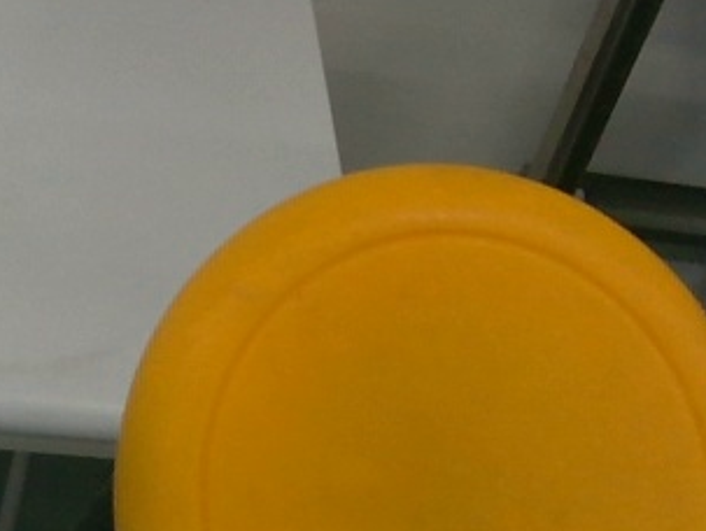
In this image, the depth of the point at (33, 294) is roughly 19 in.
The yellow button at (446, 452) lies at roughly 3 in from the camera.
Along the camera's viewing axis, the point at (96, 275) is 20 in out.
The point at (683, 299) lies at roughly 3 in from the camera.
The distance from the camera to the point at (490, 341) is 3 in.
The distance from the camera to the point at (537, 506) comes out to 3 in.
The point at (33, 294) lies at a distance from the point at (683, 299) of about 18 in.
